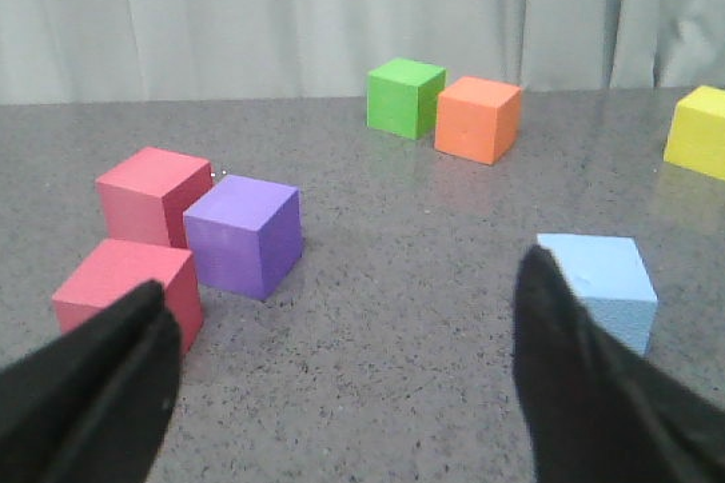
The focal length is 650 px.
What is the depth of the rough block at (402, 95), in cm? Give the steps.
Actual span ≈ 8.2 cm
Edge pixels: (393, 132), (411, 60)
Span in the image = sqrt((411 - 393)^2 + (132 - 60)^2) = 74 px
Depth = focal length * actual span / span in the image = 650 * 8.2 / 74 = 72.0 cm
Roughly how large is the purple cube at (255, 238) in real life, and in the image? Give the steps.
Actual span ≈ 9.0 cm
Edge pixels: (184, 224), (301, 247)
Span in the image = sqrt((301 - 184)^2 + (247 - 224)^2) = 119 px
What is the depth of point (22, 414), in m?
0.07
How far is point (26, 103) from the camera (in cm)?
78.0
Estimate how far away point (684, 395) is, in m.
0.08
